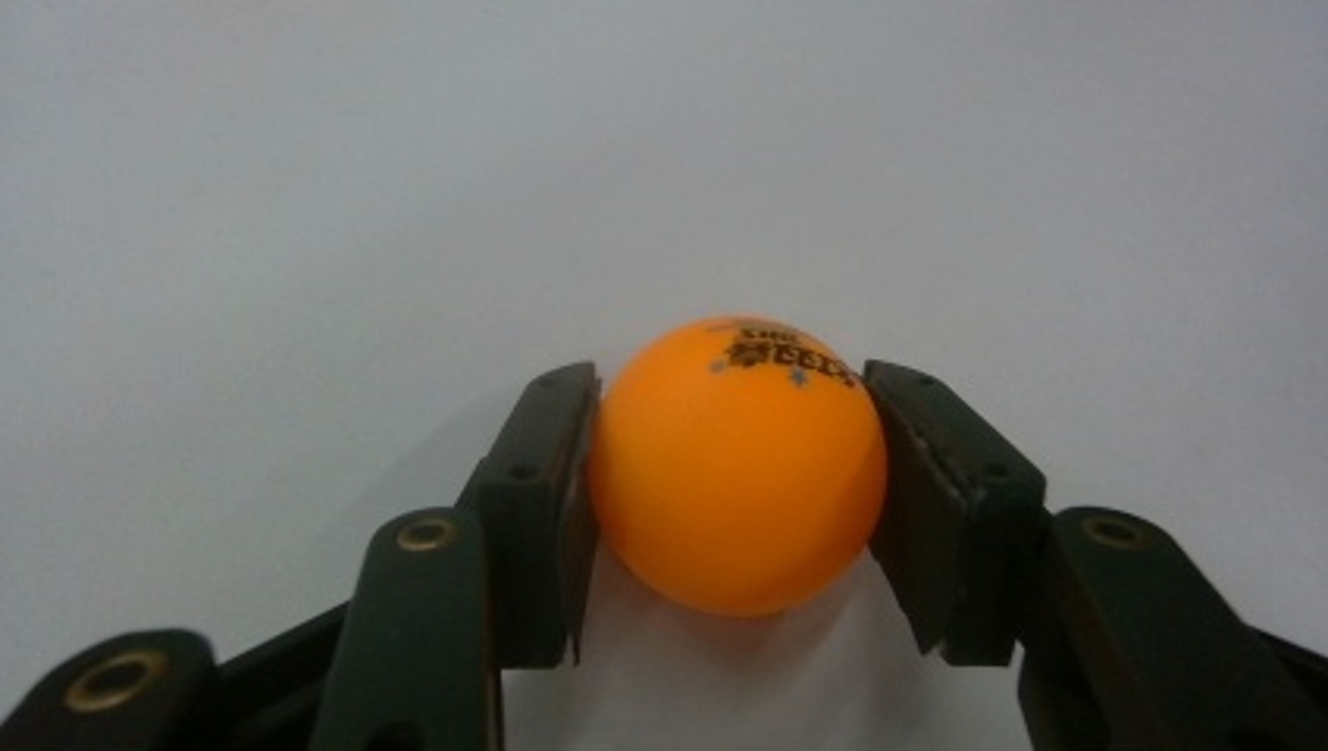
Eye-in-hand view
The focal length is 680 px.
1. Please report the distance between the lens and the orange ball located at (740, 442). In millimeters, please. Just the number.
66
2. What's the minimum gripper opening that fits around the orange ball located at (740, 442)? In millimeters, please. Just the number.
33
